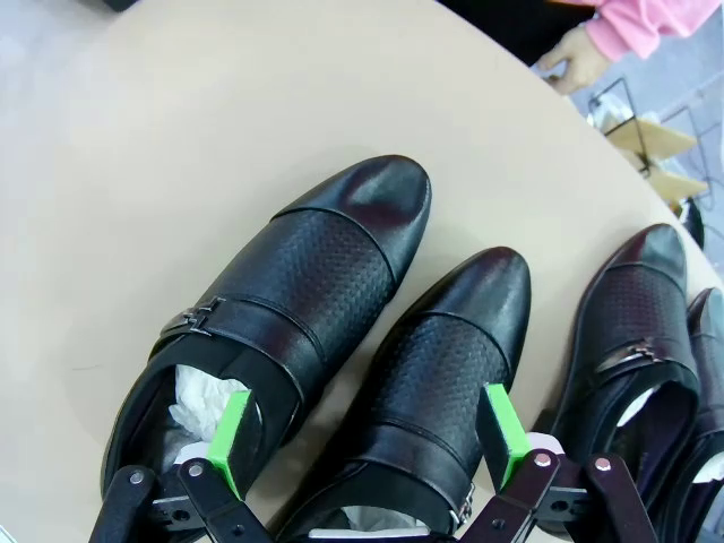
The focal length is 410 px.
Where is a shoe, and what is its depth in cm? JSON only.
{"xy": [287, 311], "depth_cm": 18.3}
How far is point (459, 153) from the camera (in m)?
0.29
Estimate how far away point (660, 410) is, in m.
0.23
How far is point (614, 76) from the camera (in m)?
1.32
